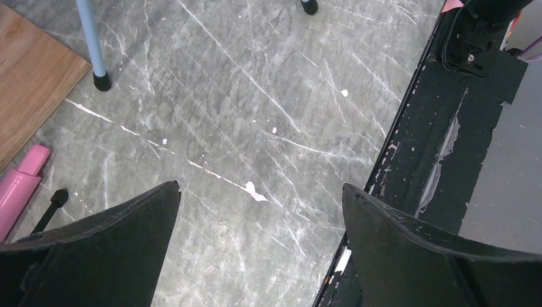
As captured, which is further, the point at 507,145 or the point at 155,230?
the point at 507,145

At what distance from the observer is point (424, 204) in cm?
34.2

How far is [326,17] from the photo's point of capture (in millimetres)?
396

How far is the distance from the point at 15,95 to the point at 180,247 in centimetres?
29.4

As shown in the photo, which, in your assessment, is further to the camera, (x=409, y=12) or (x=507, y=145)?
(x=409, y=12)

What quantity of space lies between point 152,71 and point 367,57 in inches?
11.55

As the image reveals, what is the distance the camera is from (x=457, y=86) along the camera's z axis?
0.37m

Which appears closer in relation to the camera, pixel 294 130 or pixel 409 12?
pixel 294 130

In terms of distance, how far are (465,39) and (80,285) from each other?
46.7cm

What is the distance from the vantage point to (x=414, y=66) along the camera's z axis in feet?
1.25

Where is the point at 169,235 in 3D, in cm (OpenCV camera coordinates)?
(-4.9, 4.0, 13.6)

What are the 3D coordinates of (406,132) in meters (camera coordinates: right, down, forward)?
(0.175, -0.027, 0.364)

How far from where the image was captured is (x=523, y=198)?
0.34 meters

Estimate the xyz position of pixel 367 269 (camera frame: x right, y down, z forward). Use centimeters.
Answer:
(3.8, 4.5, 10.9)

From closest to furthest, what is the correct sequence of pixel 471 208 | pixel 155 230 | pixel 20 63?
pixel 155 230 → pixel 471 208 → pixel 20 63

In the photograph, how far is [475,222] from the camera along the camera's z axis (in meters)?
0.34

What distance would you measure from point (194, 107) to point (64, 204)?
20.3 cm

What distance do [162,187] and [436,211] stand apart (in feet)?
1.09

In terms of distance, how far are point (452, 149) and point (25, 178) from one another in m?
0.53

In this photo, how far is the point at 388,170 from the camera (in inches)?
13.98

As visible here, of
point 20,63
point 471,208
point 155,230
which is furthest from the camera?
point 20,63

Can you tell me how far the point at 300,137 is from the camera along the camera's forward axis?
364 millimetres

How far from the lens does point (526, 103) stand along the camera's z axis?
1.206 ft
